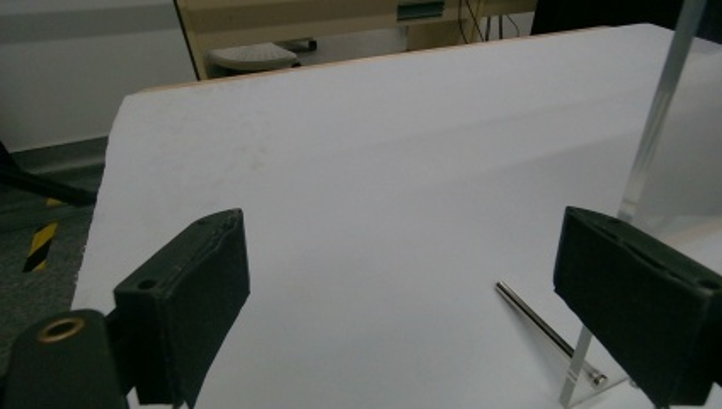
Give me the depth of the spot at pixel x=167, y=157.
Roughly 31.9 cm.
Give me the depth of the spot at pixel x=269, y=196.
Roughly 28.3 cm.
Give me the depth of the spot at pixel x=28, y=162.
Roughly 124.5 cm.
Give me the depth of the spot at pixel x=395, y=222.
Roughly 26.3 cm.
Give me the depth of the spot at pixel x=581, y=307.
Roughly 8.9 cm.
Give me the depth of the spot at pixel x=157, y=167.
Roughly 30.8 cm.
